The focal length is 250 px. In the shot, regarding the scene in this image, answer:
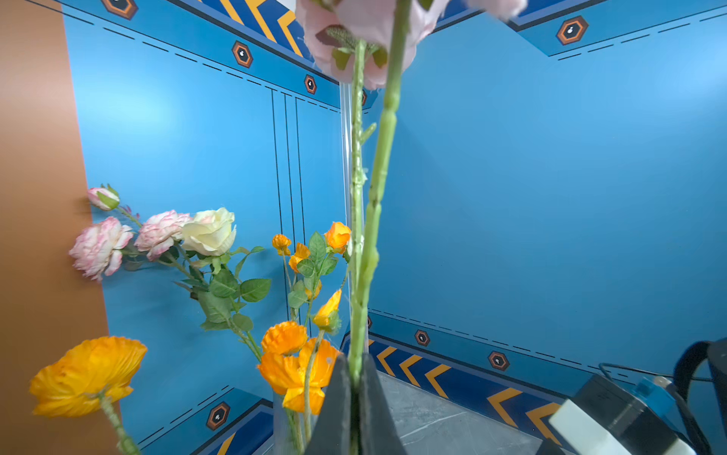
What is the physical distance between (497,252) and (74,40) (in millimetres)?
820

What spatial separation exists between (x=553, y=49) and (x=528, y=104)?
0.100m

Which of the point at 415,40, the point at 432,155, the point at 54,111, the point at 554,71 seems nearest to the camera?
the point at 415,40

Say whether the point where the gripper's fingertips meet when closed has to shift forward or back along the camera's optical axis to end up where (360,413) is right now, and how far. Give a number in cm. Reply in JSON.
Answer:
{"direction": "back", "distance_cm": 2.7}

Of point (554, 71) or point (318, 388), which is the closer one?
point (318, 388)

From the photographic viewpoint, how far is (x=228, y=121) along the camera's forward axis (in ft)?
1.666

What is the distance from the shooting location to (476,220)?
0.627 metres

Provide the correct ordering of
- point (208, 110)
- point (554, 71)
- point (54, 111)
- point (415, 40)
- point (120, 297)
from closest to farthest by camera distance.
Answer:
1. point (415, 40)
2. point (54, 111)
3. point (120, 297)
4. point (208, 110)
5. point (554, 71)

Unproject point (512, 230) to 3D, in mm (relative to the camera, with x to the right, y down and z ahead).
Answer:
(366, 17, 586)

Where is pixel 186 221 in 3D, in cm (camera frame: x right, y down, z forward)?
(-24.7, -0.2, 37.5)

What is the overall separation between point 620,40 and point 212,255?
0.766 meters

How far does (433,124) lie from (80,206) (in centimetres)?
69.6

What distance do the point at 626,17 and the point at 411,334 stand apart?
792 mm

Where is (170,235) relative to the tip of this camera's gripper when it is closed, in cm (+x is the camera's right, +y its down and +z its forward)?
(-25.9, -3.4, 26.4)

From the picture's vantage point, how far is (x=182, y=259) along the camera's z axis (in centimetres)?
41.2

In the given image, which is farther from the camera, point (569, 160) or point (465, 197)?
point (465, 197)

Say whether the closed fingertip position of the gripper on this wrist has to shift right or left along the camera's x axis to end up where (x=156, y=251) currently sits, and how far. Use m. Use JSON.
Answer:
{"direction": "left", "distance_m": 0.275}

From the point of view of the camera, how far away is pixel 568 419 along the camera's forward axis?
16.1 cm

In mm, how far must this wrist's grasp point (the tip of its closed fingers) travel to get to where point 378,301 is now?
762

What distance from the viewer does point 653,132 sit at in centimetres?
44.5

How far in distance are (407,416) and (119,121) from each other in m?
0.788

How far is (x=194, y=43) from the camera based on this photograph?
1.491ft

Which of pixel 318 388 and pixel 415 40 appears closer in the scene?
pixel 415 40

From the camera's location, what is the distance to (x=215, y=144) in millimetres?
490

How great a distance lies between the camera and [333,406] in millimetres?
67

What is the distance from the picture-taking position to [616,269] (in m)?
0.492

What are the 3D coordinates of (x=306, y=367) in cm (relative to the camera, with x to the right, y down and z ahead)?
(-3.5, 9.7, 18.3)
